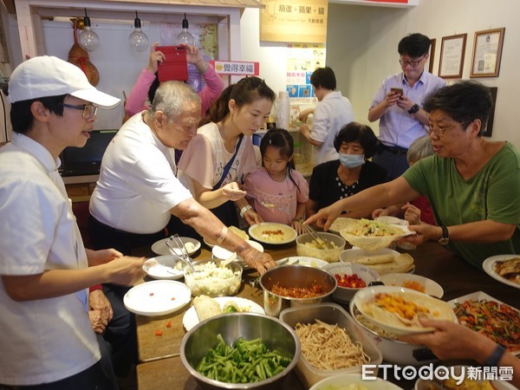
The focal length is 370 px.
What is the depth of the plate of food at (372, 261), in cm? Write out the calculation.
Opposite edges: (340, 261), (414, 262)
True size ~ 35.9 cm
Apparent size = sqrt((414 - 340)**2 + (262 - 261)**2) = 74 px
Depth = focal length * true size / apparent size = 370 * 35.9 / 74 = 179.5 cm
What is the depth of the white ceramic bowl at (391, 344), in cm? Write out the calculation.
Opposite edges: (349, 305), (436, 361)
True size ~ 32.7 cm
Apparent size = sqrt((436 - 349)**2 + (361 - 305)**2) = 103 px
Depth = focal length * true size / apparent size = 370 * 32.7 / 103 = 117.5 cm
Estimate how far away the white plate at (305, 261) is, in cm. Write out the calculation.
Opposite edges: (277, 260), (328, 263)
True size ~ 24.7 cm
Apparent size = sqrt((328 - 277)**2 + (263 - 260)**2) = 51 px
Depth = focal length * true size / apparent size = 370 * 24.7 / 51 = 179.2 cm
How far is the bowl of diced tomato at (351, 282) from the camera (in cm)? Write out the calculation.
Opposite edges: (322, 268), (380, 281)
True size ~ 25.4 cm
Apparent size = sqrt((380 - 322)**2 + (281 - 268)**2) = 59 px
Depth = focal length * true size / apparent size = 370 * 25.4 / 59 = 159.3 cm
